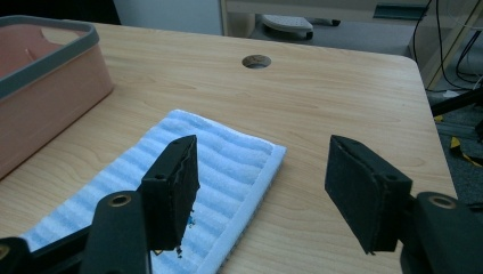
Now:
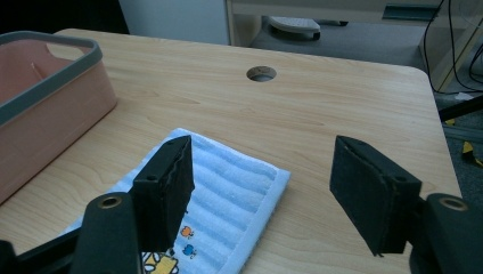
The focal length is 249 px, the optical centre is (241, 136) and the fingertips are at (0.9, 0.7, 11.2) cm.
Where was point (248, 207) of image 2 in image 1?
[245, 180]
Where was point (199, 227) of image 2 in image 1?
[198, 199]
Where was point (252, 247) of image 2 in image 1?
[249, 216]
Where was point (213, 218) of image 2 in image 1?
[211, 191]
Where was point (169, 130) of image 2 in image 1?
[166, 113]
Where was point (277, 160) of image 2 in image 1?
[273, 138]
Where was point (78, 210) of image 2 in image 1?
[75, 187]
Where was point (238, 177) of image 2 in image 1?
[235, 153]
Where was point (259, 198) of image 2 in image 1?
[256, 171]
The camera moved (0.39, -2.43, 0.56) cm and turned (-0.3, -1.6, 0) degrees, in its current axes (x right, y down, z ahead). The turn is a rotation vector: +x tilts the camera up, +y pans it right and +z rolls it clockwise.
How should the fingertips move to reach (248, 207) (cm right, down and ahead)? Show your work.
Match in image 1: (245, 180)
Lens distortion: small
Without the rotation = (245, 180) rotated by (0.3, 1.6, 0) degrees = (252, 179)
Shift in y = 179 - 207 = -28 px
Pixels from centre = 179 - 136 = 43 px
Depth = (focal length * move down - pixels from centre * move ahead) / shift = (249 * (-2.43) - 43 * 0.56) / (-28) = (-605.07 - 24.08) / (-28) = -629.15 / (-28) = 22.5 cm
Right of the camera = (x - centre x) * depth / focal length = (248 - 241) * 22.5 / 249 = 0.6 cm
Down from the camera = (y - centre y) * depth / focal length = (207 - 136) * 22.5 / 249 = 6.4 cm
Offset = (right, down, depth) - fingertips = (0.6, 6.4, 22.5) - (0.9, 0.7, 11.2) = (-0.3, 5.7, 11.3) cm
Between the fingers? no
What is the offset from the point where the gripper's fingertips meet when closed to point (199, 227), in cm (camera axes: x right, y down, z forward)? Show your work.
Match in image 1: (198, 199)
Lens distortion: small
Without the rotation = (198, 199) rotated by (0.3, 1.6, 0) degrees = (205, 197)
Shift in y = 197 - 227 = -30 px
Pixels from centre = 197 - 136 = 61 px
Depth = (focal length * move down - pixels from centre * move ahead) / shift = (249 * (-2.43) - 61 * 0.56) / (-30) = (-605.07 - 34.16) / (-30) = -639.23 / (-30) = 21.3 cm
Right of the camera = (x - centre x) * depth / focal length = (199 - 241) * 21.3 / 249 = -3.6 cm
Down from the camera = (y - centre y) * depth / focal length = (227 - 136) * 21.3 / 249 = 7.8 cm
Offset = (right, down, depth) - fingertips = (-3.6, 7.8, 21.3) - (0.9, 0.7, 11.2) = (-4.5, 7.1, 10.1) cm
Between the fingers? no
